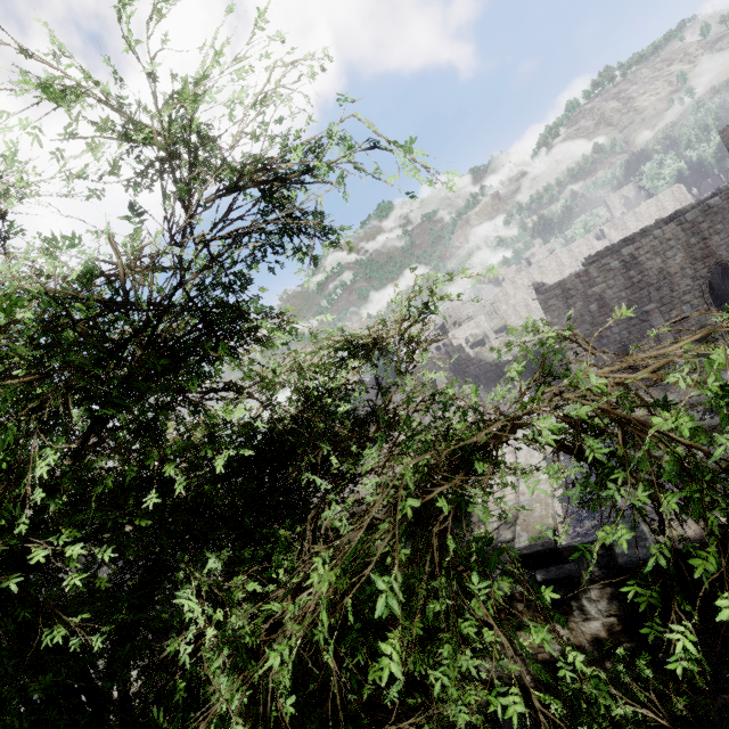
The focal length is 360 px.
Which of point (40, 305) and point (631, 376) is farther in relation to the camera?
point (40, 305)

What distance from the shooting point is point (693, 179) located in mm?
64875

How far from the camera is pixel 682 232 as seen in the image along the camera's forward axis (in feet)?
61.4

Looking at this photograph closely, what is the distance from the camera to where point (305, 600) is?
101 inches

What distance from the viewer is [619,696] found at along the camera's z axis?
374 centimetres

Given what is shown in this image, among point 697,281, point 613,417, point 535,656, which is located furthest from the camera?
point 697,281

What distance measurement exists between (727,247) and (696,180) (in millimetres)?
66562

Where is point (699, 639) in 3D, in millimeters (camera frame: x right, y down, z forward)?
(3954, 3243, 4297)

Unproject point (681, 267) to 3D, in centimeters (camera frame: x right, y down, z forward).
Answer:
(1654, -508, 1900)

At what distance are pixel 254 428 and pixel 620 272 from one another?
2215 centimetres

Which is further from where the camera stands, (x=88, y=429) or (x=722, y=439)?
(x=88, y=429)

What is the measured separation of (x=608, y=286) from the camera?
20344 millimetres

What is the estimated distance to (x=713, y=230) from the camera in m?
18.2

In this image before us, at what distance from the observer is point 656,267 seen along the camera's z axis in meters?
19.4

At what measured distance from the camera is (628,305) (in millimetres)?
20188

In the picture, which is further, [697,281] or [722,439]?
[697,281]

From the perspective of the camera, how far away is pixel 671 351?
203cm

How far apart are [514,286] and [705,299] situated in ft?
167

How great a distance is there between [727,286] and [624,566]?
23.5m

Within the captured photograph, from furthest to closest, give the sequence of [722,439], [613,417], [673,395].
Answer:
1. [673,395]
2. [613,417]
3. [722,439]

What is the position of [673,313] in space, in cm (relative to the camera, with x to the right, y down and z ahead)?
(1657, -272, 1953)

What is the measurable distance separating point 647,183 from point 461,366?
75.7m

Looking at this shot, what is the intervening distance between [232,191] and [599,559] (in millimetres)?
5924
